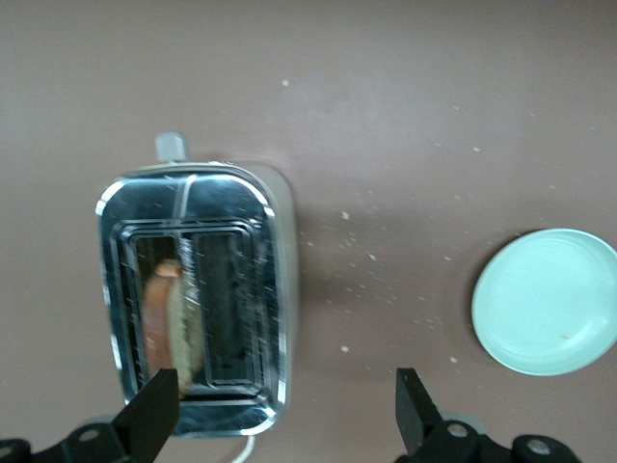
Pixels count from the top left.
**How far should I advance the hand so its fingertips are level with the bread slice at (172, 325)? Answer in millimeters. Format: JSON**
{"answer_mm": 116}

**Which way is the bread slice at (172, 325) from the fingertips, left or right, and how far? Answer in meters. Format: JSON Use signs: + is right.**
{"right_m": -0.10}

